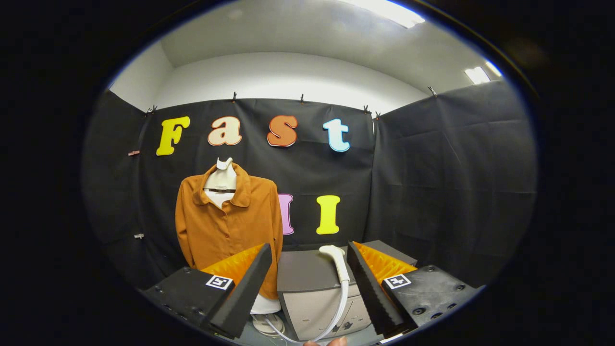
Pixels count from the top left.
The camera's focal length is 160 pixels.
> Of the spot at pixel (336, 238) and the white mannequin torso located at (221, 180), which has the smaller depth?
the white mannequin torso located at (221, 180)
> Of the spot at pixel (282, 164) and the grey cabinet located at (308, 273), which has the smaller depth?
the grey cabinet located at (308, 273)
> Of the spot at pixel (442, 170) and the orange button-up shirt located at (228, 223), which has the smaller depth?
the orange button-up shirt located at (228, 223)
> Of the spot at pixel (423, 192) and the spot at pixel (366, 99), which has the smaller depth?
the spot at pixel (423, 192)
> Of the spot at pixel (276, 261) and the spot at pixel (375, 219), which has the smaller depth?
the spot at pixel (276, 261)
